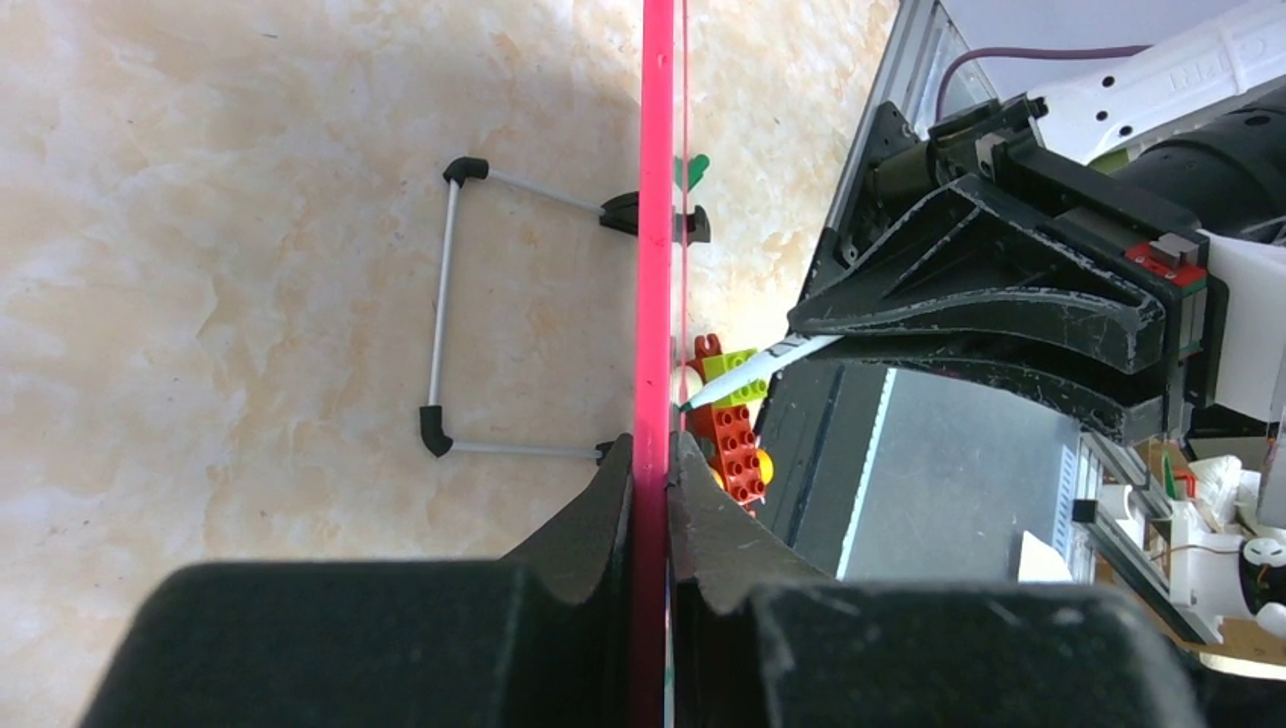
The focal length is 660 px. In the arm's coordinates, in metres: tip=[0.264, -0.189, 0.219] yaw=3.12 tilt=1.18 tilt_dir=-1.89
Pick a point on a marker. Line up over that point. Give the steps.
Marker: pixel (796, 345)
Spot straight below the gripper: (404, 477)
Error right in the picture ~ 0.107 m
Error up in the picture ~ 0.051 m
Picture right, in the arm's axes = (cos(yaw), sin(yaw)) = (cos(3.12), sin(3.12)) = (-1.000, 0.022)
Picture up, in the arm's axes = (-sin(yaw), cos(yaw)) = (-0.022, -1.000)
Move = error right * picture right + error up * picture up = 0.107 * (-1.000, 0.022) + 0.051 * (-0.022, -1.000) = (-0.108, -0.049) m
New position = tip + move = (0.264, -0.189) + (-0.108, -0.049) = (0.156, -0.238) m
Distance to move = sqrt((-0.108)**2 + (-0.049)**2) = 0.119 m
Lined up to begin with (within 0.02 m)? 0.119 >= 0.02, so no
